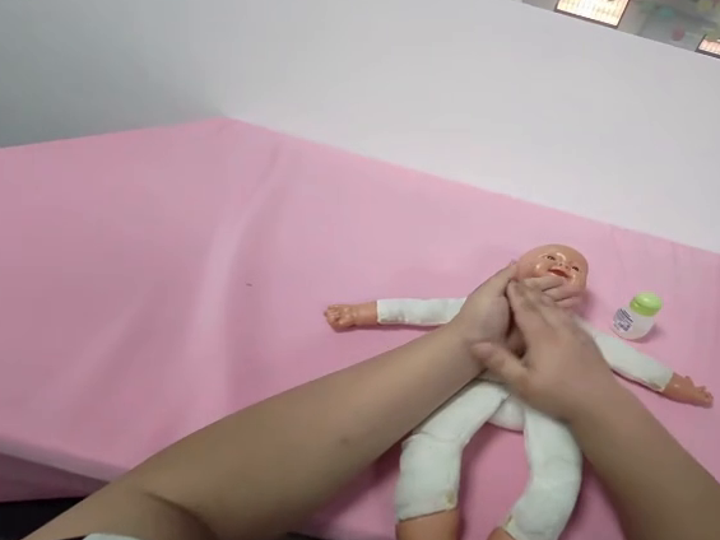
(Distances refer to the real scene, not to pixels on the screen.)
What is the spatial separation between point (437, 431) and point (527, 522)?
0.355 ft

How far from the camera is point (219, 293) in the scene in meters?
0.596

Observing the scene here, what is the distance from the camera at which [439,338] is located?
0.379 meters

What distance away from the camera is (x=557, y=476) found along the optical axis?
1.024 feet

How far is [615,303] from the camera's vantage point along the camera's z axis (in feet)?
1.898

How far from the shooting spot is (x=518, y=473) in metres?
0.374

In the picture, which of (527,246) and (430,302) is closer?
(430,302)

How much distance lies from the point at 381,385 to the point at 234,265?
354 mm

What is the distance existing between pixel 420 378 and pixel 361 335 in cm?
17.4

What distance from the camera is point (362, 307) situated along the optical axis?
53.4 cm

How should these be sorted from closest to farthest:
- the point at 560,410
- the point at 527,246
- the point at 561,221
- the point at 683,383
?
1. the point at 560,410
2. the point at 683,383
3. the point at 527,246
4. the point at 561,221

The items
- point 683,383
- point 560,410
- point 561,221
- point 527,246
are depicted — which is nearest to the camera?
point 560,410

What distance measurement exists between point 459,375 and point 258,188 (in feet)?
2.035

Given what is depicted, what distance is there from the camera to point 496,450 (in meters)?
0.395

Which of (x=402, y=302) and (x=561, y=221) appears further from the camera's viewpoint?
(x=561, y=221)

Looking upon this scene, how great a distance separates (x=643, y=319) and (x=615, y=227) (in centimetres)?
44.5

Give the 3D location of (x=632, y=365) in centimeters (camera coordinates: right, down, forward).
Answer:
(32.4, 16.8, 43.1)

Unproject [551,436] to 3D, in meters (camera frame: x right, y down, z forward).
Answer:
(0.158, 0.196, 0.333)

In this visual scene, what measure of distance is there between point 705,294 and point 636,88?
1.846 feet

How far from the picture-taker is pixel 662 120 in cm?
60.2

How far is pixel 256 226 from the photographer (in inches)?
28.48

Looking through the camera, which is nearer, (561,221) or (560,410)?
(560,410)

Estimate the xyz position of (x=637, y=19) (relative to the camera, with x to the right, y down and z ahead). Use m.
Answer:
(4.514, -5.883, 5.304)
